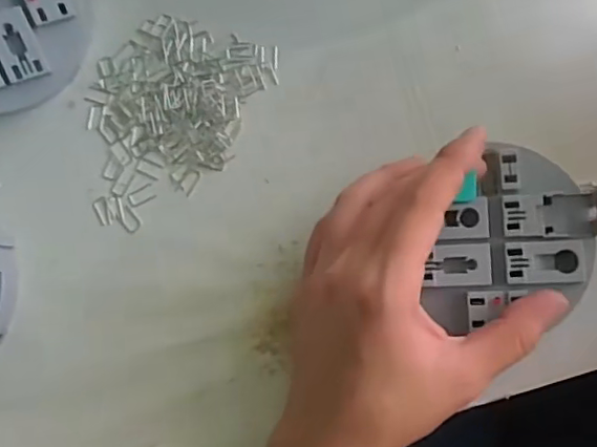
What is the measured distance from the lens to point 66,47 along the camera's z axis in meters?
0.370

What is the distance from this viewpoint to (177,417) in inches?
13.73

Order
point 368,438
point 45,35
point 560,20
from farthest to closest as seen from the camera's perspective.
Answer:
point 45,35 → point 560,20 → point 368,438

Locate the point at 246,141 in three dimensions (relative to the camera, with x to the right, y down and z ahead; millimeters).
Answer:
(-28, -48, 359)

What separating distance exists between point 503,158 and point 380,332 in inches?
4.46

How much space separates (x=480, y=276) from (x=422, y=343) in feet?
0.186

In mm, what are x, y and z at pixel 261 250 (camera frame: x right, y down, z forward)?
(-18, 15, 346)

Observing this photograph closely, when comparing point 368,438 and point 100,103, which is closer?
point 368,438

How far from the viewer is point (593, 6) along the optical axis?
1.033 feet

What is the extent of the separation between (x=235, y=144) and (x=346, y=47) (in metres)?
0.085

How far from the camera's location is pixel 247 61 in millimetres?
362

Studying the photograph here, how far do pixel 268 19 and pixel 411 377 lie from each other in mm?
224

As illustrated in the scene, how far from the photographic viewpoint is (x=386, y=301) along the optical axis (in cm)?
25.5

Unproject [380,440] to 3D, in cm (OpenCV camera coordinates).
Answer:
(3.7, 9.3, 26.4)

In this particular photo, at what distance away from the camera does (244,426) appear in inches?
13.13

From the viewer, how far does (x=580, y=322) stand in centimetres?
30.5

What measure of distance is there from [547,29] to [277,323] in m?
0.223

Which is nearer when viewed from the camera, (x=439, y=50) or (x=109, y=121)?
(x=439, y=50)

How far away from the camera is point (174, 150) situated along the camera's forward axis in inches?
14.42

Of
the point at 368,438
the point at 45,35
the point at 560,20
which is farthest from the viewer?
the point at 45,35

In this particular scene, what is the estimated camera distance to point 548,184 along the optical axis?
0.976 ft

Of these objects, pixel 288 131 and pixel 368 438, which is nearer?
pixel 368 438

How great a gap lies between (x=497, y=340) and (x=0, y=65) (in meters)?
0.302
